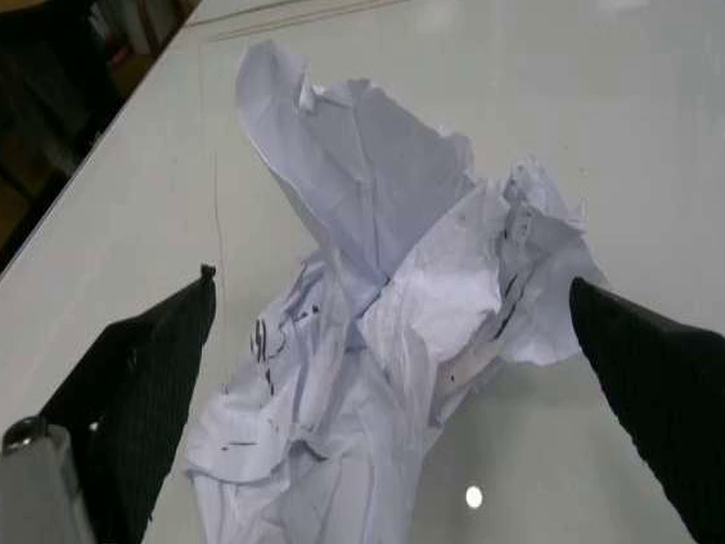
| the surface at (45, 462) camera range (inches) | 2.4 |
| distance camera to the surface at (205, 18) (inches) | 16.4 |
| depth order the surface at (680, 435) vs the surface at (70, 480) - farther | surface at (680, 435) |
